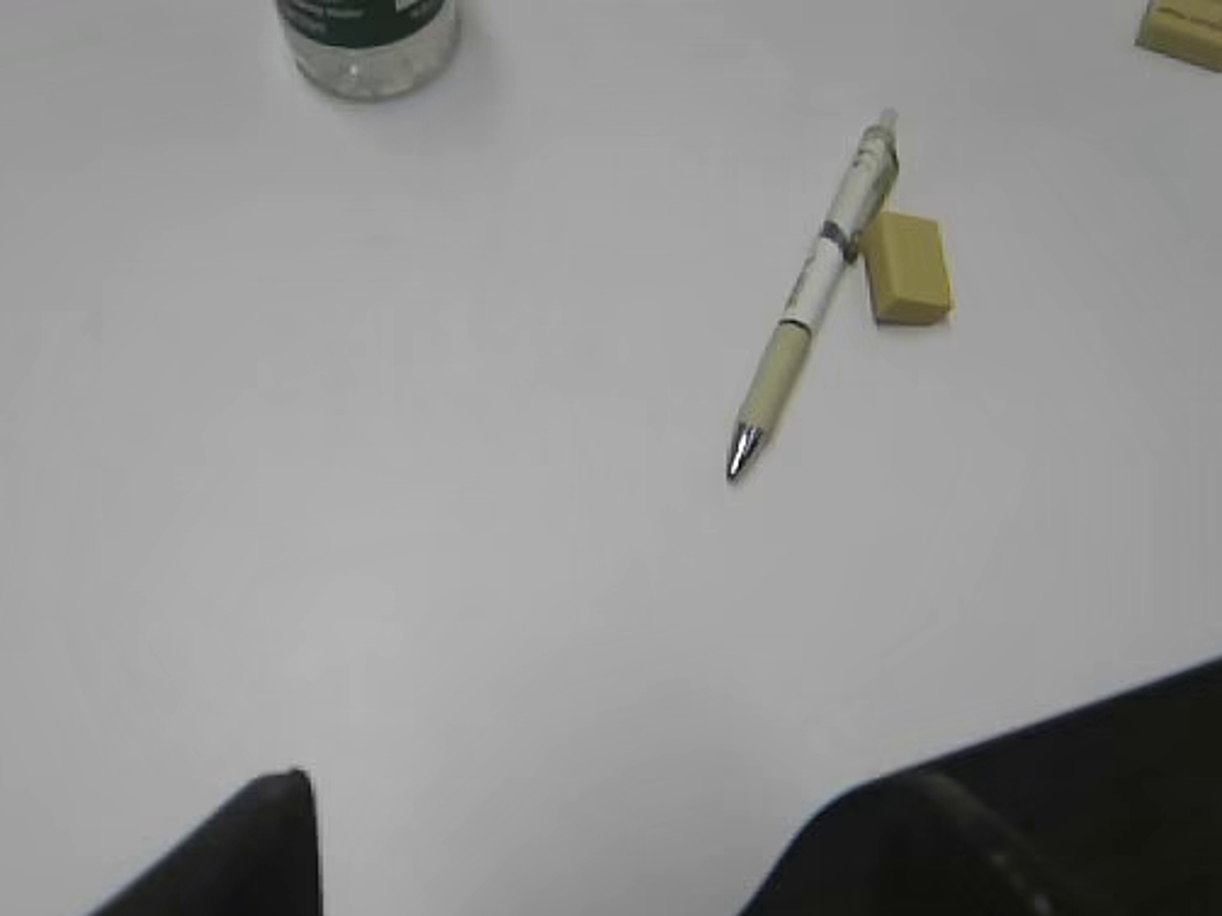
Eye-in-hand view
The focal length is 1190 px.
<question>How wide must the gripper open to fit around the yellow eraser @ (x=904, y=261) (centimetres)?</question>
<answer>Edge to edge, the yellow eraser @ (x=904, y=261) spans 2.2 centimetres.</answer>
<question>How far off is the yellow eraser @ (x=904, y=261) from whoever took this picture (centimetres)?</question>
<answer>The estimated depth of the yellow eraser @ (x=904, y=261) from the camera is 36.7 centimetres.</answer>
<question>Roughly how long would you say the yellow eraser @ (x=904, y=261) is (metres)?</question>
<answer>In real life, the yellow eraser @ (x=904, y=261) is about 0.035 metres long.</answer>
